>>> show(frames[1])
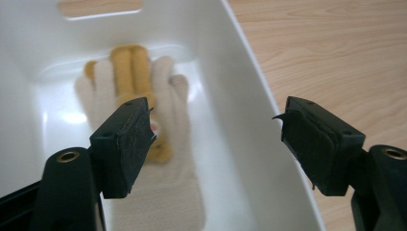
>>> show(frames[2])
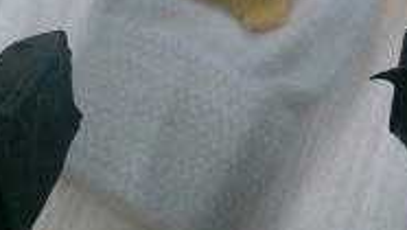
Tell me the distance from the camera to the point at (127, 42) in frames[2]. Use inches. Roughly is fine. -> 6 inches
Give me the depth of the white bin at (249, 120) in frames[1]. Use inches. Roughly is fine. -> 7 inches
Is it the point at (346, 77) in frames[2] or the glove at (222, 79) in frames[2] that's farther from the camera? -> the point at (346, 77) in frames[2]
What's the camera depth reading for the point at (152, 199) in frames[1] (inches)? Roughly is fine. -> 7 inches
